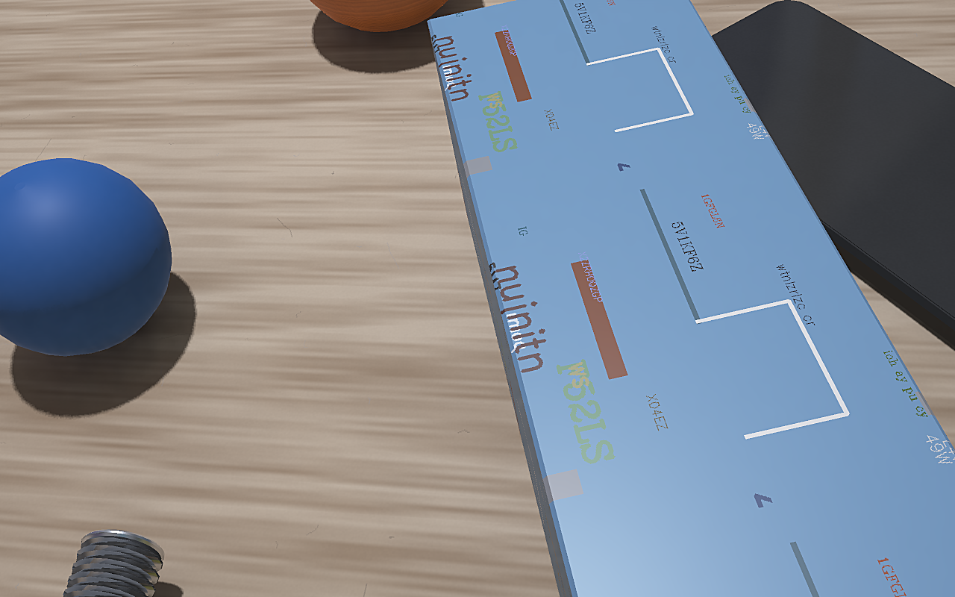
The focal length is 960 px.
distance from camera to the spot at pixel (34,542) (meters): 0.252
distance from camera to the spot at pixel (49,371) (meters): 0.290
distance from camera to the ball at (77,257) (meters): 0.254
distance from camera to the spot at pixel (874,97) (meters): 0.305
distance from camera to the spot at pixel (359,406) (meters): 0.266
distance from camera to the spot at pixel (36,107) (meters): 0.379
